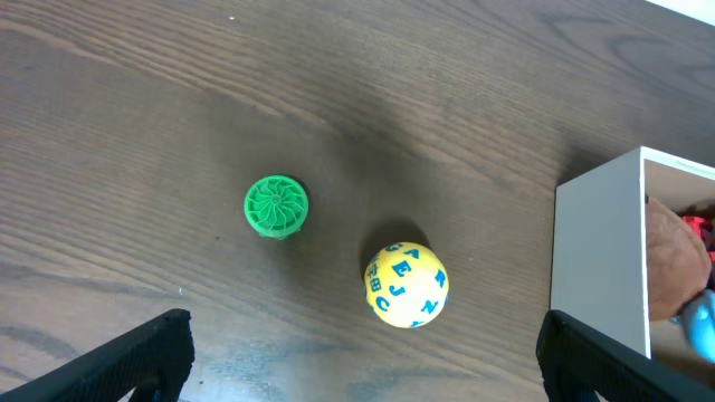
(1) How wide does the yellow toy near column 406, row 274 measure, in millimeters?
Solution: 62 millimeters
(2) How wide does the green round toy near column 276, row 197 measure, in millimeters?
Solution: 51 millimeters
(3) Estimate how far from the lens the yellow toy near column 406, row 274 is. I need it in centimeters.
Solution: 26.1 centimeters
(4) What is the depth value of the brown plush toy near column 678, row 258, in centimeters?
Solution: 27.9 centimeters
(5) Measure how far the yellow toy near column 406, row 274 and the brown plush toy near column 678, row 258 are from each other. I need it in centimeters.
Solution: 21.6 centimeters
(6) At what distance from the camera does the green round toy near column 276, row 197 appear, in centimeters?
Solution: 30.0 centimeters
